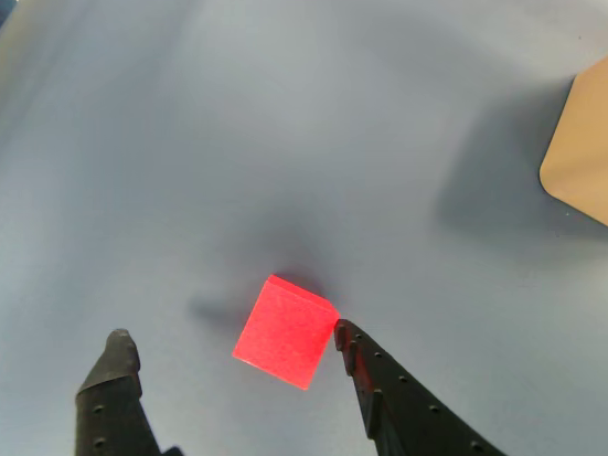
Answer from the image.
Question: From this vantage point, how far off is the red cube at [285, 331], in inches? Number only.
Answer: 5

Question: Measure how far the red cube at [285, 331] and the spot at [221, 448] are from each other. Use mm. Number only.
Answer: 87

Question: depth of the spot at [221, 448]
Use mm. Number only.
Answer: 142

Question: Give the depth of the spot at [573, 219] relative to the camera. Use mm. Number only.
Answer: 172

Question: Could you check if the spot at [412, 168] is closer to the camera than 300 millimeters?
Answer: yes

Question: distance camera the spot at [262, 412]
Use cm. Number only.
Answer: 15

